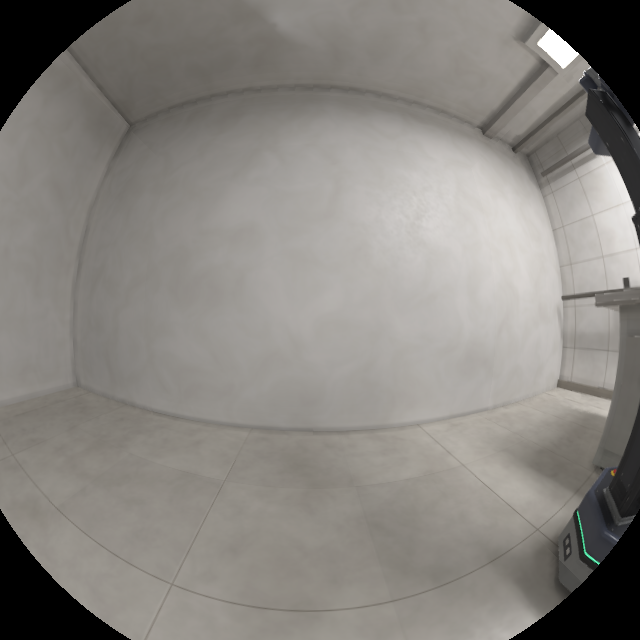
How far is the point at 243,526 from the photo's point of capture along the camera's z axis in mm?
526

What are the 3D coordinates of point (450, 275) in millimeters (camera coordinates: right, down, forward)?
(990, -337, 1478)

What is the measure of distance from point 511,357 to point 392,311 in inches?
52.47

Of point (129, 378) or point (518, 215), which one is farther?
point (518, 215)

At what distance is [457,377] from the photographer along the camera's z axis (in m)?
1.468

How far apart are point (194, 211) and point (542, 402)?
3.554 m

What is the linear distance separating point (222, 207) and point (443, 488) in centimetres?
215.7

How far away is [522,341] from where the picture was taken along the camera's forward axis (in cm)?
151.7

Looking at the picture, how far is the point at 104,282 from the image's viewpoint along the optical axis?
1.328 meters

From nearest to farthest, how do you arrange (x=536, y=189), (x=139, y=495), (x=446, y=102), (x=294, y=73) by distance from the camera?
(x=139, y=495)
(x=294, y=73)
(x=446, y=102)
(x=536, y=189)

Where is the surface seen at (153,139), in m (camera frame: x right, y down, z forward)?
(-1.802, -1.954, 1.364)

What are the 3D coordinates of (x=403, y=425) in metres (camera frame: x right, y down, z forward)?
(0.612, 0.773, 1.438)

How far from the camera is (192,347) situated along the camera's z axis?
4.502 feet

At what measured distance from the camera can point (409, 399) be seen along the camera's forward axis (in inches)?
56.83

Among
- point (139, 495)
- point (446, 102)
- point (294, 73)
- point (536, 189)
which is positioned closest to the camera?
point (139, 495)

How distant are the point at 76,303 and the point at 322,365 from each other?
2540mm

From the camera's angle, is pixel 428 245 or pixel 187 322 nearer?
pixel 187 322

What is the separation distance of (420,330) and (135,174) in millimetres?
2976

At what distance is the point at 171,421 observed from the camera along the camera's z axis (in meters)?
1.260

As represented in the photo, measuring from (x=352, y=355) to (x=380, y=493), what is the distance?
86.2cm

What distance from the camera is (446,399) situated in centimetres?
146.0

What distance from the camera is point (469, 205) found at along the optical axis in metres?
1.509
